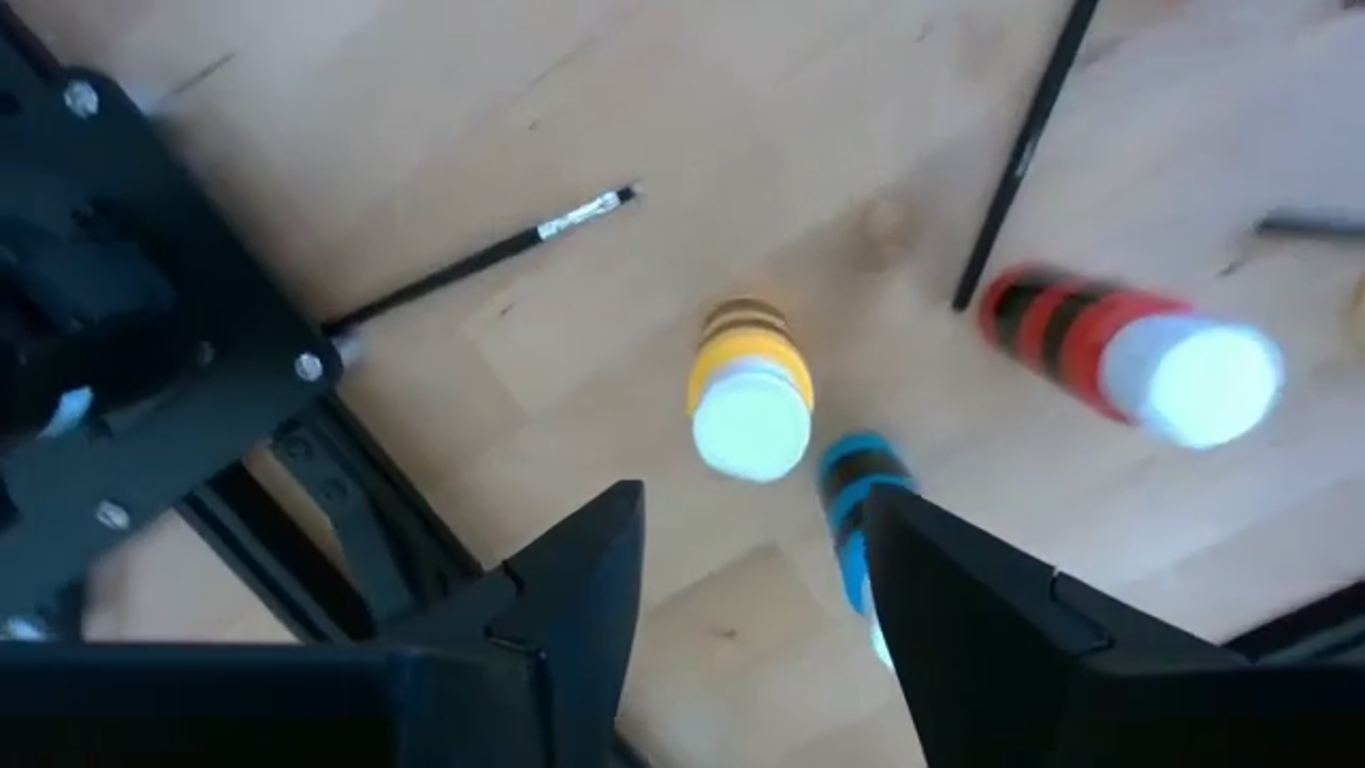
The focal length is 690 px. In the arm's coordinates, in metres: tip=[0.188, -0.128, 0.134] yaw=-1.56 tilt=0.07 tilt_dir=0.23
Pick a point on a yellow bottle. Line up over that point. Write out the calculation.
Yellow bottle: at (749, 400)
Going straight down, the gripper lands at: (737, 410)
Offset right in the image ≈ 0.003 m
Offset up in the image ≈ 0.003 m
Image right, in the arm's axes = (cos(yaw), sin(yaw)) = (cos(-1.56), sin(-1.56)) = (0.011, -1.000)
Image up, in the arm's axes = (-sin(yaw), cos(yaw)) = (1.000, 0.011)
Move = offset right × image right + offset up × image up = 0.003 × (0.011, -1.000) + 0.003 × (1.000, 0.011) = (0.003, -0.003) m
Goal = tip + move = (0.188, -0.128) + (0.003, -0.003) = (0.191, -0.131) m
Length of the move = √(0.003² + (-0.003)²) = 0.004 m
Already lined up (within 0.02 m)? 0.004 < 0.02, so yes
